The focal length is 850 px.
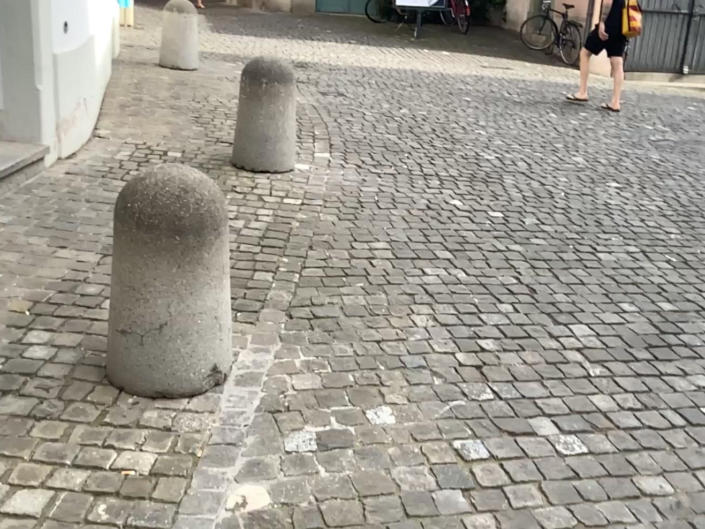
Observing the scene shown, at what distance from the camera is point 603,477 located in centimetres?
247

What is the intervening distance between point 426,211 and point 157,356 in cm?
246

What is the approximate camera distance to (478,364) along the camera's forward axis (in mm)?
3094

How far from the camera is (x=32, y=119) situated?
185 inches

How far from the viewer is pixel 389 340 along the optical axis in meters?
3.22

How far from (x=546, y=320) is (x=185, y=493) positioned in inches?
72.1

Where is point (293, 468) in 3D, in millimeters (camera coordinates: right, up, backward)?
(-162, -565, -2384)

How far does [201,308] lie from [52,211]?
1.89m

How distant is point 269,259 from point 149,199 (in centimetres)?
143

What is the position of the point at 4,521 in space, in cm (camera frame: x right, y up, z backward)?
(-82, -61, -208)

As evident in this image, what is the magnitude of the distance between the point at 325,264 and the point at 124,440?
1653mm

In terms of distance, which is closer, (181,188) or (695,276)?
(181,188)

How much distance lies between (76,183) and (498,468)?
10.4 feet

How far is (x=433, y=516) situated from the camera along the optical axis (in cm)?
222

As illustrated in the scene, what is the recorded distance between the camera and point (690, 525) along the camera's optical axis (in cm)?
229

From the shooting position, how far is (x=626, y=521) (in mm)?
2282

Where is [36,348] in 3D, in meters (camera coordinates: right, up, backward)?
(-1.05, -0.28, -2.91)

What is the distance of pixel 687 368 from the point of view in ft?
10.6

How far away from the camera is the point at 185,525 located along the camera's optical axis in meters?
2.13
